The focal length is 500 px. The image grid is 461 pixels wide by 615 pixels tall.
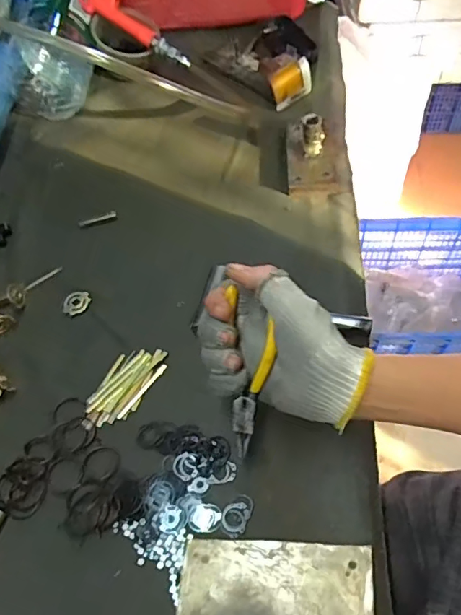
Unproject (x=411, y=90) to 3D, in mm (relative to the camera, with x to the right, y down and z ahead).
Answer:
(538, -635, 1484)

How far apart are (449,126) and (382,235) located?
2.635 ft

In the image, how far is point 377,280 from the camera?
1.357 meters

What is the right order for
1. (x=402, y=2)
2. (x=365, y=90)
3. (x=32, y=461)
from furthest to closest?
(x=365, y=90), (x=402, y=2), (x=32, y=461)

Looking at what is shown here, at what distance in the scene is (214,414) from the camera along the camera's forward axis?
1.573 ft

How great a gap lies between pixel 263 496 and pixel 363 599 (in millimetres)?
115

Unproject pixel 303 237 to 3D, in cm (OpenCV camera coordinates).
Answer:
(8.7, -8.0, 58.5)

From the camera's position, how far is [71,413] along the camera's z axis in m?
0.495

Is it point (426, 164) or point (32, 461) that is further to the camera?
point (426, 164)

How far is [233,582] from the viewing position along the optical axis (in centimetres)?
37.1

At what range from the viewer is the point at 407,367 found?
1.253 ft

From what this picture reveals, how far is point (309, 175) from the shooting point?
620mm

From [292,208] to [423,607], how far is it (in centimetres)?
46.0

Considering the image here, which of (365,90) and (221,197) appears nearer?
(221,197)

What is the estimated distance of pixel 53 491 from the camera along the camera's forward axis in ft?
1.481

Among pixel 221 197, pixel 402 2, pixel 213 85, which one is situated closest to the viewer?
pixel 221 197

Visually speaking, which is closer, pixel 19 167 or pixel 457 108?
pixel 19 167

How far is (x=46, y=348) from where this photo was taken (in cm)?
55.2

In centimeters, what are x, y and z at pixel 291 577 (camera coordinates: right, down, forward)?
(4.7, 20.9, 36.7)

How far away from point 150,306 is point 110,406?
0.122 m

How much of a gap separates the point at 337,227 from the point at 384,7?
3.437 ft

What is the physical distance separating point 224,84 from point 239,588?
2.076ft

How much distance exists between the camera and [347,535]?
39.9 cm
